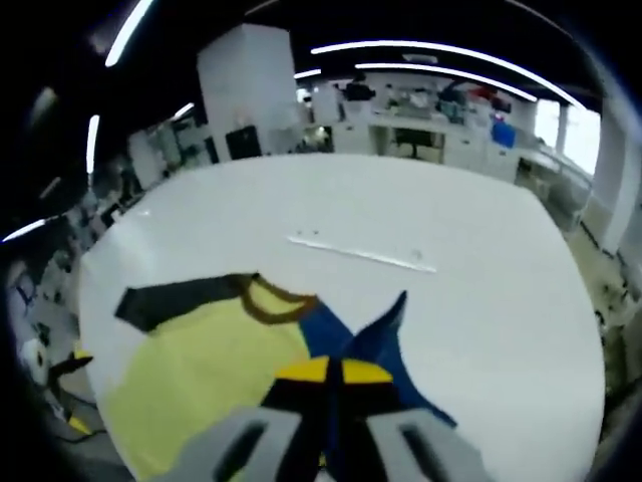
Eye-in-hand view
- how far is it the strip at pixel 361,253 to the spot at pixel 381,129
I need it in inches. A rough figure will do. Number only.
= 93
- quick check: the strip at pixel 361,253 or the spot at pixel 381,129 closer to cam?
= strip at pixel 361,253
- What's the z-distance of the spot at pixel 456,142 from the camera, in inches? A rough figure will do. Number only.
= 60
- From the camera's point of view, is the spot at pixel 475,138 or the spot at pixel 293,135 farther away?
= spot at pixel 293,135
